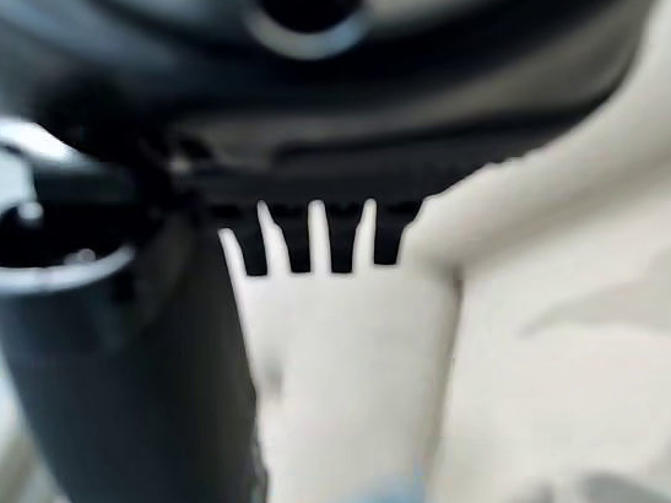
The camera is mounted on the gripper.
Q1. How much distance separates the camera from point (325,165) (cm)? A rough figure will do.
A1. Maybe 6 cm.

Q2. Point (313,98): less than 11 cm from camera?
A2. yes

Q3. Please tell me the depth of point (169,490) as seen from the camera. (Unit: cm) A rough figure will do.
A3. 7 cm, roughly.

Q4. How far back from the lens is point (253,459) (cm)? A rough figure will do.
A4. I'd estimate 9 cm.

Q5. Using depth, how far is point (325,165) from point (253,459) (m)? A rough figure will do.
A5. About 0.07 m apart.

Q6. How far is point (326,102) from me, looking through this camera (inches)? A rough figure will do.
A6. Around 2 in.

